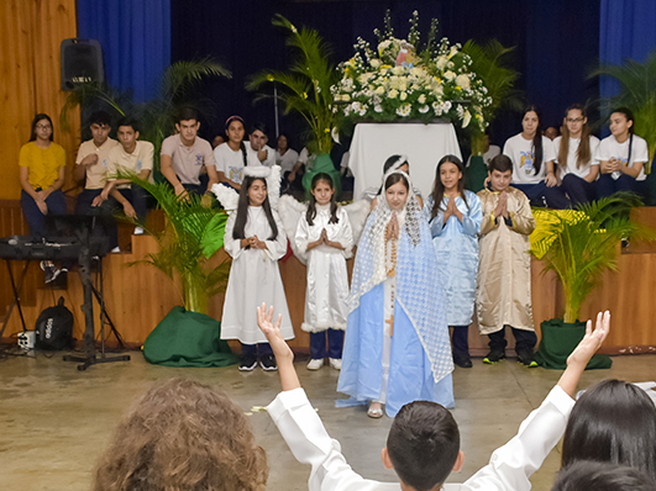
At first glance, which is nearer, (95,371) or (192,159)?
(95,371)

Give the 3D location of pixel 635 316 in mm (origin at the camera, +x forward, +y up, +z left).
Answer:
(6245, -493, -2135)

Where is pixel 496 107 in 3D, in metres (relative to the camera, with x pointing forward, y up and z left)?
(7.92, 1.20, -1.47)

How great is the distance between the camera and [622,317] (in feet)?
20.5

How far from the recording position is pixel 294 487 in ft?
12.3

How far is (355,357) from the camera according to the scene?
16.1 feet

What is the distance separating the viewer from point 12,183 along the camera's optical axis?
8.07 metres

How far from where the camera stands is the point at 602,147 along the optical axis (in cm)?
700

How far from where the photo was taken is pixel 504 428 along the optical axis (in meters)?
4.52

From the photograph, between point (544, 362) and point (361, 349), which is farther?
point (544, 362)

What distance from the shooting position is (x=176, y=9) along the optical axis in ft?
28.6

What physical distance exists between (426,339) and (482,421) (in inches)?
19.9

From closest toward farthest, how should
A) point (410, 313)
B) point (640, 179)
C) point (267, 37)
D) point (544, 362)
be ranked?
point (410, 313), point (544, 362), point (640, 179), point (267, 37)

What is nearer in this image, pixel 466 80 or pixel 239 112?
pixel 466 80

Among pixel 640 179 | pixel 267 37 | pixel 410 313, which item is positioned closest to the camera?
pixel 410 313

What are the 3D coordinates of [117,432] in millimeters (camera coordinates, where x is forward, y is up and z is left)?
(1544, -317, 355)

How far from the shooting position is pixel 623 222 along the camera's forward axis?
19.6 feet

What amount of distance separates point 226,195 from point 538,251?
2.17 meters

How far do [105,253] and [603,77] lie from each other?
435 centimetres

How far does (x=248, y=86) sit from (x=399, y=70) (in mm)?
1966

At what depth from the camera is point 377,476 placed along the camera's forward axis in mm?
3865

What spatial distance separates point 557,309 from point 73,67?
14.7ft

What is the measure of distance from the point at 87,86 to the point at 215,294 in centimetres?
241
